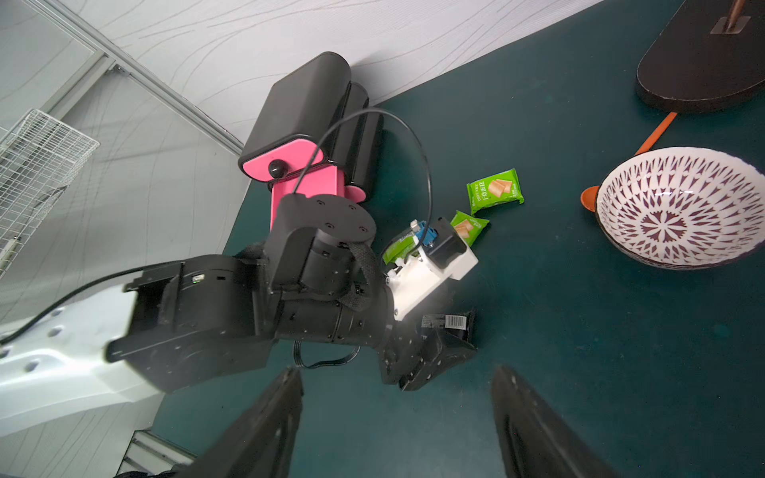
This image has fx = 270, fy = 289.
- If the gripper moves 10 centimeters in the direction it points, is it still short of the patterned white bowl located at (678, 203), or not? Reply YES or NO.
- YES.
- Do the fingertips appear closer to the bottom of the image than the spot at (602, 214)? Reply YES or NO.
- YES.
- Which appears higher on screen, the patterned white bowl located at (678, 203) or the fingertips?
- The patterned white bowl located at (678, 203).
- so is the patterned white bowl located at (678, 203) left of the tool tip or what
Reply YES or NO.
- NO.
